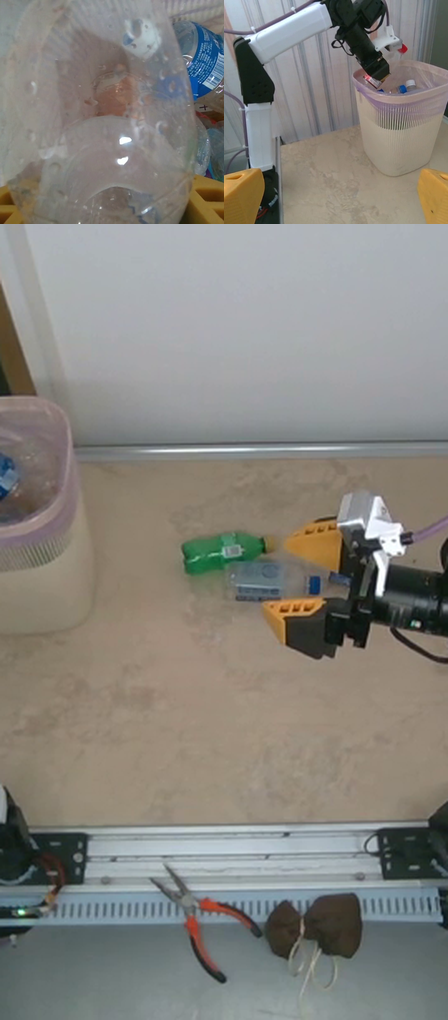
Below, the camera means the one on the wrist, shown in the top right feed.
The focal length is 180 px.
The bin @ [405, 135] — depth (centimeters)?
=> The camera is 49 centimeters from the bin @ [405, 135].
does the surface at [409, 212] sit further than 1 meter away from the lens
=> no
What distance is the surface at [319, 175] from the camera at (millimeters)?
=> Looks like 633 millimeters.
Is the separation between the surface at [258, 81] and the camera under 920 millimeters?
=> yes
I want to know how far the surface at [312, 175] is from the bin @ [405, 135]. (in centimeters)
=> Roughly 35 centimeters in a straight line.
